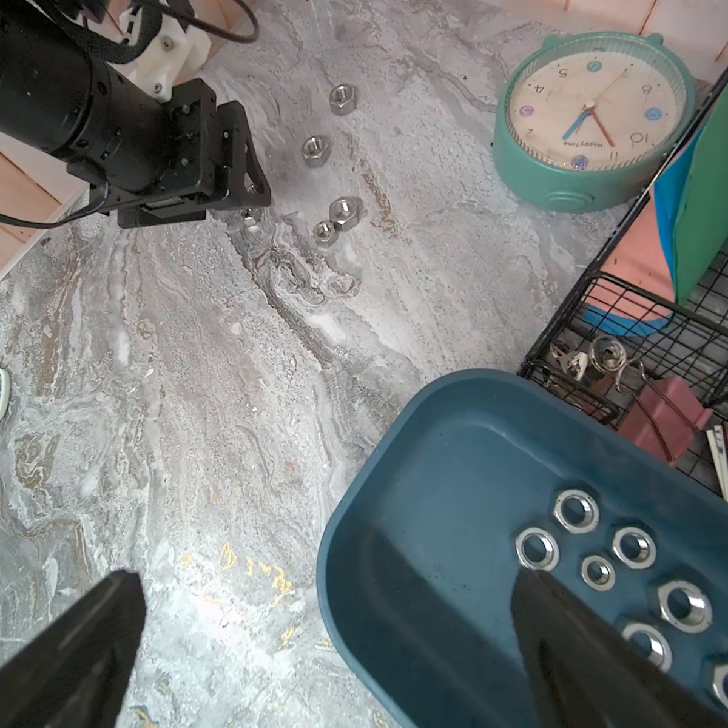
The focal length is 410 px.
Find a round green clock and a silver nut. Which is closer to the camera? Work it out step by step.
Round green clock: at (594, 112), depth ≈ 29.5 cm
Silver nut: at (348, 210), depth ≈ 36.0 cm
Compare the depths: 29.5 < 36.0
Answer: round green clock
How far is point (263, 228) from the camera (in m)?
0.377
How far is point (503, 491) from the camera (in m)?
0.263
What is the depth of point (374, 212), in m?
0.354
